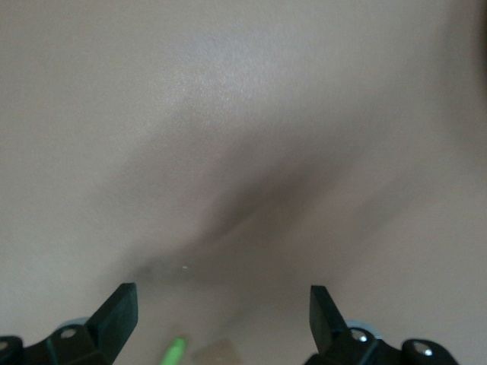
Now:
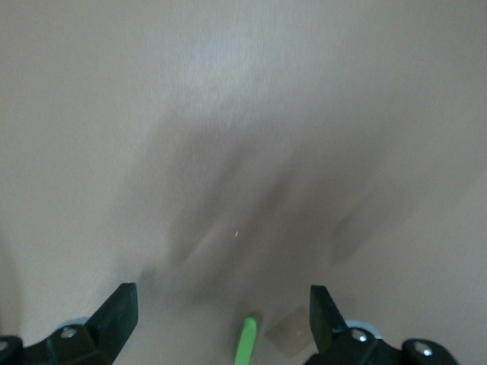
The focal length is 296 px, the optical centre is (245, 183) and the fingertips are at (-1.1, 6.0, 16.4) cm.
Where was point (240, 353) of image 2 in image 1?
out of view
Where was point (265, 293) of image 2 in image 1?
[198, 322]
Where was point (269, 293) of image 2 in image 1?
[201, 322]
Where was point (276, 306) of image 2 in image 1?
[205, 330]
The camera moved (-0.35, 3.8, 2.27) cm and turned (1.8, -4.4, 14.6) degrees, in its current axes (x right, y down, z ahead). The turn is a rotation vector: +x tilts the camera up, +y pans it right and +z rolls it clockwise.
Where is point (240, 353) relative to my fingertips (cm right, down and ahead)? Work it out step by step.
Same point in image 1: out of view, so can't triangulate
Estimated depth ~ 17.4 cm
Right of the camera = (x - centre x) * depth / focal length = (240 - 245) * 17.4 / 296 = -0.3 cm
Down from the camera = (y - centre y) * depth / focal length = (353 - 183) * 17.4 / 296 = 10.0 cm
From the fingertips = (right, down, depth) - fingertips = (-0.3, 10.0, 17.4) - (-1.1, 6.0, 16.4) = (0.8, 4.0, 1.0) cm
Would the fingertips close on that exact spot? no
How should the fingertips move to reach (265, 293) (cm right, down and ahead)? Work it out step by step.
Same point in image 1: (198, 322)
Lens distortion: small
Without the rotation = (198, 322) rotated by (-1.8, 4.4, -14.6) degrees = (258, 337)
Shift in y = 337 - 293 = 44 px
Pixels from centre = 337 - 183 = 154 px
Depth = (focal length * move down - pixels from centre * move ahead) / shift = (296 * 3.8 - 154 * 2.27) / 44 = (1124.8 - 349.58) / 44 = 775.22 / 44 = 17.6 cm
Right of the camera = (x - centre x) * depth / focal length = (265 - 245) * 17.6 / 296 = 1.2 cm
Down from the camera = (y - centre y) * depth / focal length = (293 - 183) * 17.6 / 296 = 6.5 cm
From the fingertips = (right, down, depth) - fingertips = (1.2, 6.5, 17.6) - (-1.1, 6.0, 16.4) = (2.3, 0.5, 1.2) cm
Would the fingertips close on that exact spot? maybe
